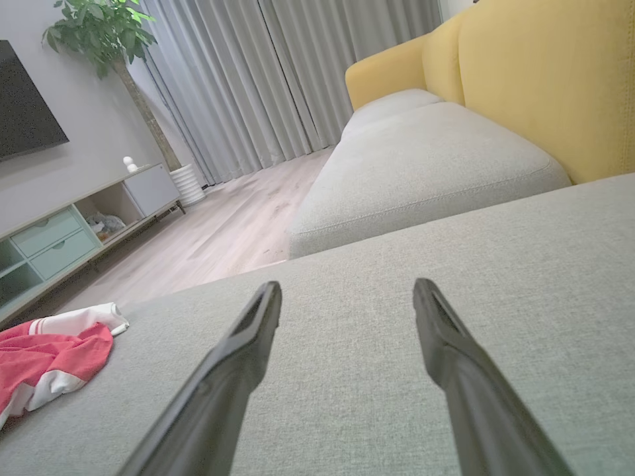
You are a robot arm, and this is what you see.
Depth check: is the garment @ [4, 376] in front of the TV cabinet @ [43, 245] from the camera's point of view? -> Yes.
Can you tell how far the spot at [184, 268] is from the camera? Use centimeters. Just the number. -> 180.7
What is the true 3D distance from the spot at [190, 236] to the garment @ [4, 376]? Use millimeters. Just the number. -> 2111
